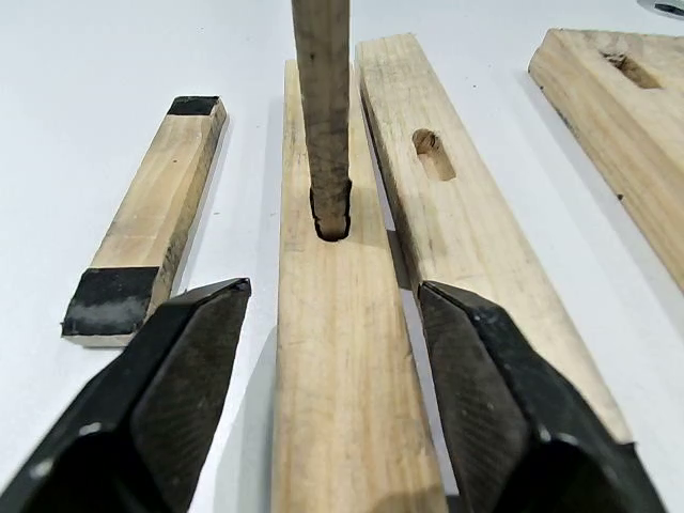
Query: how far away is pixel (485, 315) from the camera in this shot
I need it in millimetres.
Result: Close to 71 mm.
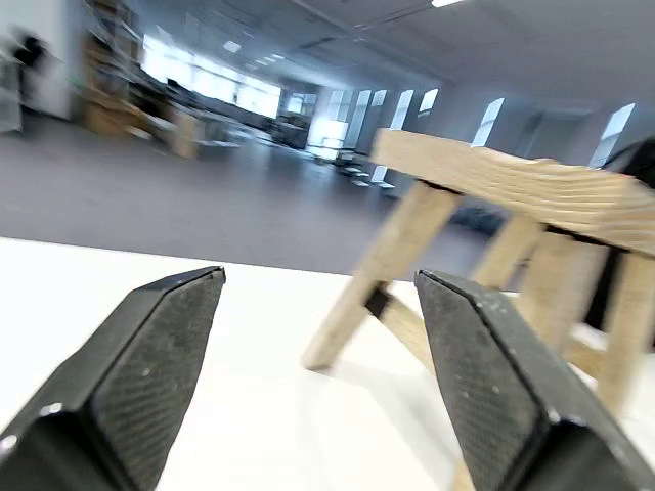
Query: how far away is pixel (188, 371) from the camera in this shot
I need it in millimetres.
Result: Close to 83 mm.
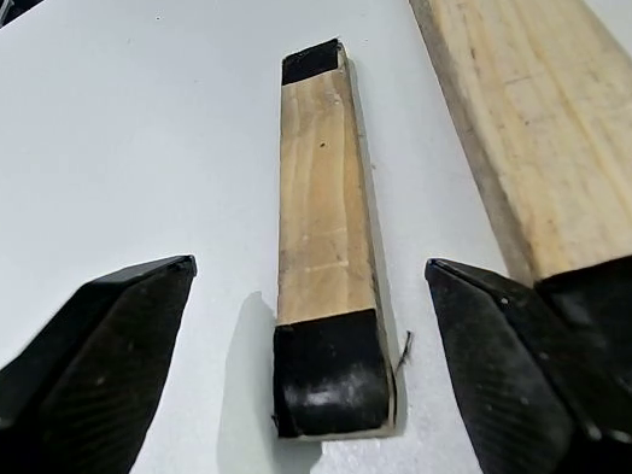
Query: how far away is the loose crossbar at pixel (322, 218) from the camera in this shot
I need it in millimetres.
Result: Close to 115 mm.
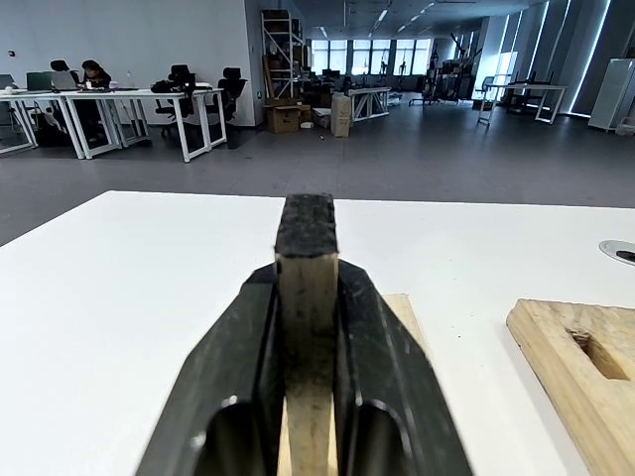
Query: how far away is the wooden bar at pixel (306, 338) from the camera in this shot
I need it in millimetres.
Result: Close to 71 mm.
